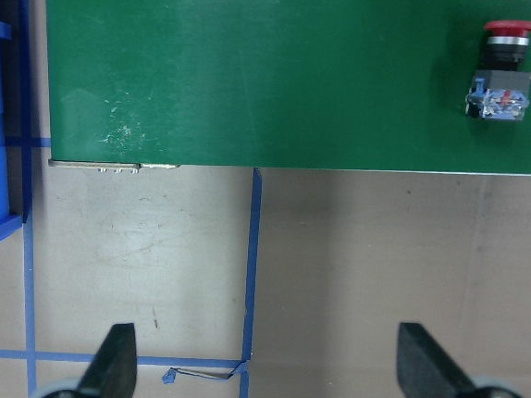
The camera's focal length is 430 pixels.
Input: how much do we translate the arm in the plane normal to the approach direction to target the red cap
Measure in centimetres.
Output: 20.8 right and 15.7 up
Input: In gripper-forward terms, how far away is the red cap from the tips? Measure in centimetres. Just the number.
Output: 20.9
